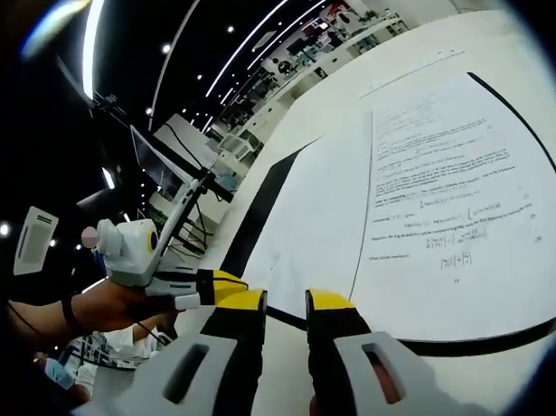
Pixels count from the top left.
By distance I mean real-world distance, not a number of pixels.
Straight-line distance, the spot at 418,117 to the spot at 291,223: 211 mm.
The spot at 291,223 lies at roughly 247 mm from the camera.
Seen from the camera, the spot at 254,270 lies at a depth of 246 mm.
The range from the camera to the spot at 260,134 is 2734 mm.
Between the spot at 254,63 and the spot at 418,117, the lens is nearest to the spot at 418,117.
